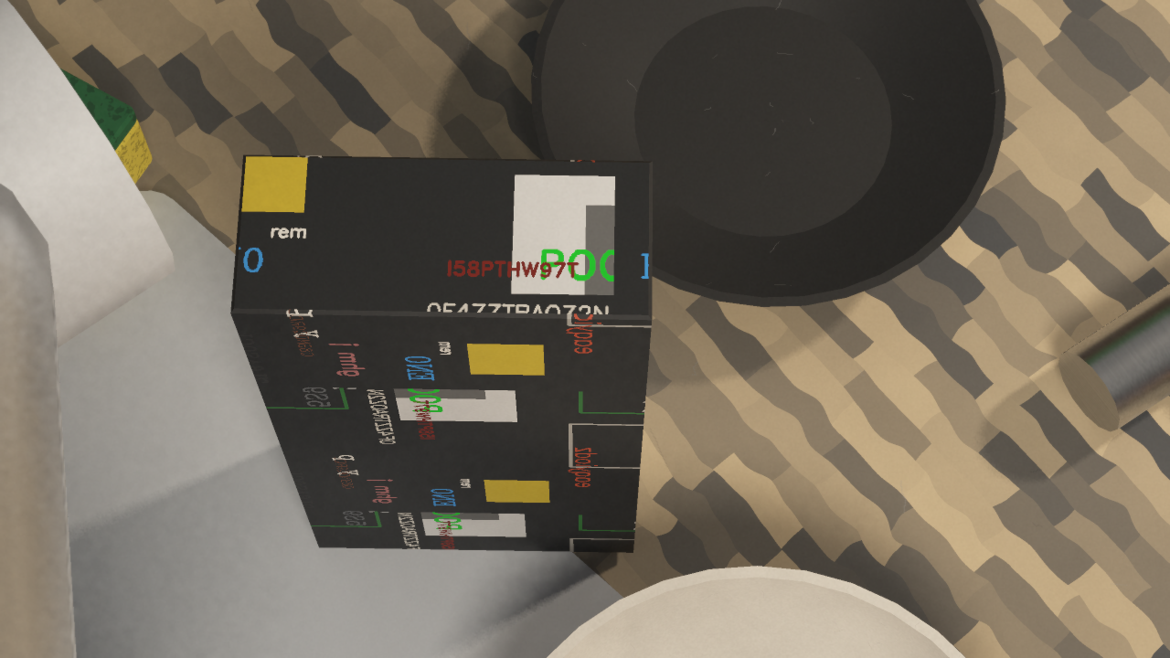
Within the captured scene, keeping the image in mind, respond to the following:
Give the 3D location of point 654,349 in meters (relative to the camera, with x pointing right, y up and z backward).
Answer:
(0.020, -0.006, -0.670)

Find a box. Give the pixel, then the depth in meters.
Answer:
[452,344], 0.495 meters

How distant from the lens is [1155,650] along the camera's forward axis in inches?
25.06

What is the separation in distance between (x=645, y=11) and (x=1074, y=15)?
13.5 cm

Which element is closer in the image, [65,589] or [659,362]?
[65,589]

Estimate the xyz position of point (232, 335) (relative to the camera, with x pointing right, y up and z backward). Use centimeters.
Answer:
(-10.4, -0.2, -66.8)

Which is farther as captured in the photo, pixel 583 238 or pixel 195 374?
pixel 195 374

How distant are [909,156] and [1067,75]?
6.1cm

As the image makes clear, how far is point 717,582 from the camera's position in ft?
1.94

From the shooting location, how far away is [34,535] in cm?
27.5

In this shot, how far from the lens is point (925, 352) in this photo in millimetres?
670

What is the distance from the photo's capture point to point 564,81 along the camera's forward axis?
0.68 metres

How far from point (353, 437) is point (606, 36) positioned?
0.19m

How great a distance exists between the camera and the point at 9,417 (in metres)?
0.29

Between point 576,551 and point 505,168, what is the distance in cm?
18.0

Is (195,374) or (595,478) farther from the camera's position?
(195,374)

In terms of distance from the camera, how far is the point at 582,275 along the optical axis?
0.48m

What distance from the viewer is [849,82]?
2.291 feet
